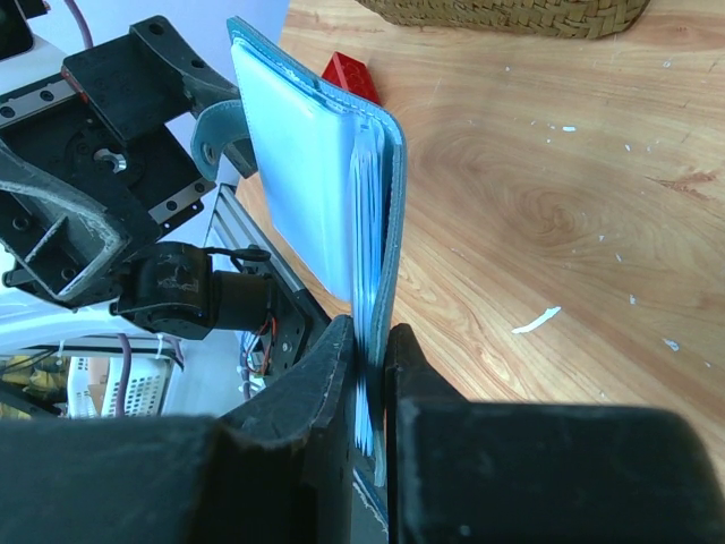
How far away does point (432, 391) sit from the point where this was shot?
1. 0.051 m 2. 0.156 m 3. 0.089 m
3
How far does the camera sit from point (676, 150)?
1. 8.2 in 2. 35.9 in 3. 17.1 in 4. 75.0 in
1
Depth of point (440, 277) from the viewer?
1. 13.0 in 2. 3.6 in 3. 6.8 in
1
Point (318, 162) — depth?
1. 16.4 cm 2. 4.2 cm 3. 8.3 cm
1
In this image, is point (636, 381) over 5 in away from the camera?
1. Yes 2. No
1
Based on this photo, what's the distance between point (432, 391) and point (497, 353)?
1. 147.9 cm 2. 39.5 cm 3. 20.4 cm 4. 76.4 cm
3
